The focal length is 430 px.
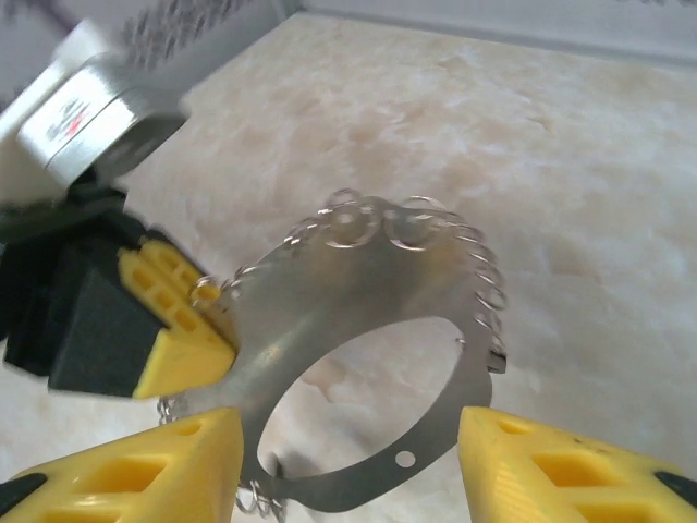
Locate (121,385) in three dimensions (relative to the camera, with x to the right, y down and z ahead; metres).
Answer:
(-0.088, 0.046, 0.164)

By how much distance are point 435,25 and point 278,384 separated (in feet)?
1.829

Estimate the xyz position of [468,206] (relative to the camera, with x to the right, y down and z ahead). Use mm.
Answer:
(104, -52, 370)

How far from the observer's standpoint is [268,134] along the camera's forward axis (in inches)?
20.74

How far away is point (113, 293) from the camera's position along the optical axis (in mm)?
154

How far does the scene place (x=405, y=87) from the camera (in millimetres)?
505

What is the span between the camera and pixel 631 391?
0.252 meters

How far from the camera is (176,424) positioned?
0.266ft

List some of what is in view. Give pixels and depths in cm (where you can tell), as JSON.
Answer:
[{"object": "table", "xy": [566, 163], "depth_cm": 36.8}, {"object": "keyring", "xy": [328, 295]}]

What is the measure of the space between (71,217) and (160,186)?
0.389 metres

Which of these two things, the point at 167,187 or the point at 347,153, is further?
the point at 167,187

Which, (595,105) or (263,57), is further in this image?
(263,57)

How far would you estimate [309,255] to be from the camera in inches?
6.96

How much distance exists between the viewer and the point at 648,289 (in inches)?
11.20

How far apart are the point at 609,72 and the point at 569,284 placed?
26.0 cm

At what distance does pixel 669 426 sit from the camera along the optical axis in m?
0.236

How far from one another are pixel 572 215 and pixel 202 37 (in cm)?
65.5

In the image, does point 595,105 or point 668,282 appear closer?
point 668,282
